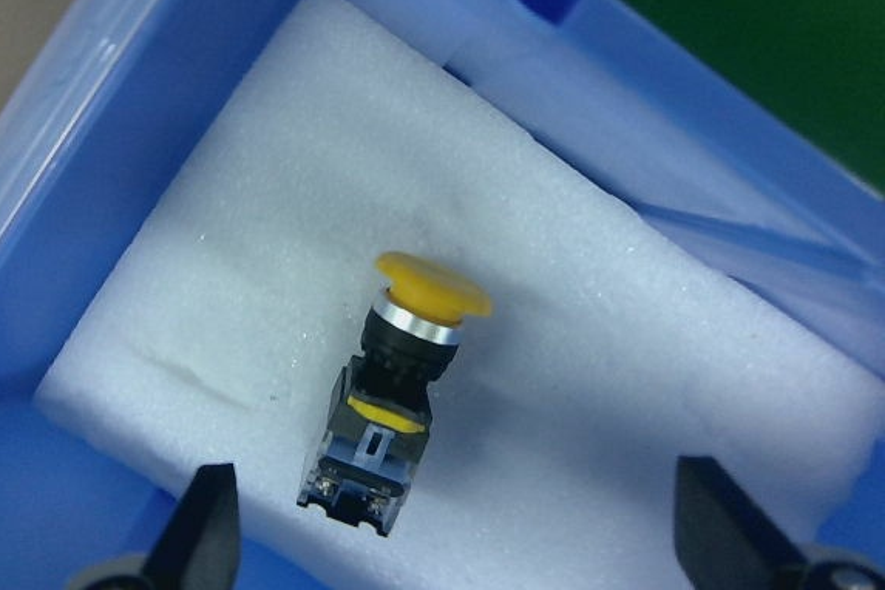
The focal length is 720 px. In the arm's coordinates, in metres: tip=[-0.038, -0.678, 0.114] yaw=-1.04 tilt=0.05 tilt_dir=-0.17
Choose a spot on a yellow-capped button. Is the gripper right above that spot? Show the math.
Yellow-capped button: pixel (430, 289)
Going straight down, the gripper lands at: (432, 400)
Error right in the image: about 0.001 m
Error up in the image: about 0.033 m
Image right, in the arm's axes = (cos(yaw), sin(yaw)) = (cos(-1.04), sin(-1.04)) = (0.506, -0.862)
Image up, in the arm's axes = (-sin(yaw), cos(yaw)) = (0.862, 0.506)
Move = error right * image right + error up * image up = 0.001 * (0.506, -0.862) + 0.033 * (0.862, 0.506) = (0.029, 0.016) m
Goal = tip + move = (-0.038, -0.678) + (0.029, 0.016) = (-0.009, -0.662) m
Length of the move = sqrt(0.029^2 + 0.016^2) = 0.033 m
Lined up (within 0.02 m)? 0.033 >= 0.02, so no
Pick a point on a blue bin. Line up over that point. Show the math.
Blue bin: pixel (8, 504)
Going straight down, the gripper lands at: (432, 400)
Error right in the image: about -0.122 m
Error up in the image: about -0.024 m
Image right, in the arm's axes = (cos(yaw), sin(yaw)) = (cos(-1.04), sin(-1.04)) = (0.506, -0.862)
Image up, in the arm's axes = (-sin(yaw), cos(yaw)) = (0.862, 0.506)
Move = error right * image right + error up * image up = -0.122 * (0.506, -0.862) + (-0.024) * (0.862, 0.506) = (-0.082, 0.093) m
Goal = tip + move = (-0.038, -0.678) + (-0.082, 0.093) = (-0.120, -0.585) m
Length of the move = sqrt((-0.082)^2 + 0.093^2) = 0.124 m
Lined up to begin with (within 0.02 m)? 0.124 >= 0.02, so no
